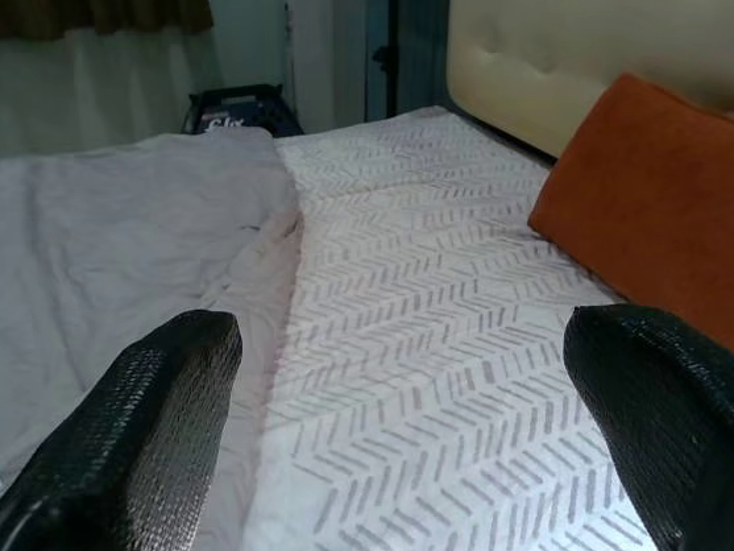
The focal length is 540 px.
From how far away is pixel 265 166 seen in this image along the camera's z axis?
0.91 metres

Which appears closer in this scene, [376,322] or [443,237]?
[376,322]

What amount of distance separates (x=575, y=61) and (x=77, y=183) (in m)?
0.84

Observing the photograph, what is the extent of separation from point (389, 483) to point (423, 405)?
91 millimetres

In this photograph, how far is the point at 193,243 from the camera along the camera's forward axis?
736mm

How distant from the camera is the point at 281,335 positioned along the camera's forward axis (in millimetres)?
585

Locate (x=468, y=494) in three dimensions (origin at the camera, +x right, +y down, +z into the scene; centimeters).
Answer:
(8.2, 17.9, 42.7)

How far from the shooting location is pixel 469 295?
2.125 feet

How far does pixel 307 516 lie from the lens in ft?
1.35

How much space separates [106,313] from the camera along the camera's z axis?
0.60 meters

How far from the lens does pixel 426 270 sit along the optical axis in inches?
27.44

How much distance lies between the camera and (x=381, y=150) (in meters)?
1.02

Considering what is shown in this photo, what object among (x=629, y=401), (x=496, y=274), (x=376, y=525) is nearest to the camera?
(x=629, y=401)

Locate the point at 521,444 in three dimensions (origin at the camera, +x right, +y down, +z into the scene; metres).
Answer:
(0.136, 0.150, 0.464)

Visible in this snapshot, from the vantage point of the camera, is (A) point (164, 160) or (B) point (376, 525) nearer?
(B) point (376, 525)

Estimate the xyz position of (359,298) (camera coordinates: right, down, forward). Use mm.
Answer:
(-11, 29, 655)

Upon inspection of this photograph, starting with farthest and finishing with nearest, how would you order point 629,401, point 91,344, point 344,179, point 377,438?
point 344,179 → point 91,344 → point 377,438 → point 629,401

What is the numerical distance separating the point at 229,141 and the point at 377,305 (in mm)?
540

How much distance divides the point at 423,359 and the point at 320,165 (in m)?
0.53

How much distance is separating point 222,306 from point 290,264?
0.423ft

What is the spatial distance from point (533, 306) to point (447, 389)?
0.17 metres

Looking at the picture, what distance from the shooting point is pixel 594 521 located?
40.9cm

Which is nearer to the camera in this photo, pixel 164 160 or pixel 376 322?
pixel 376 322
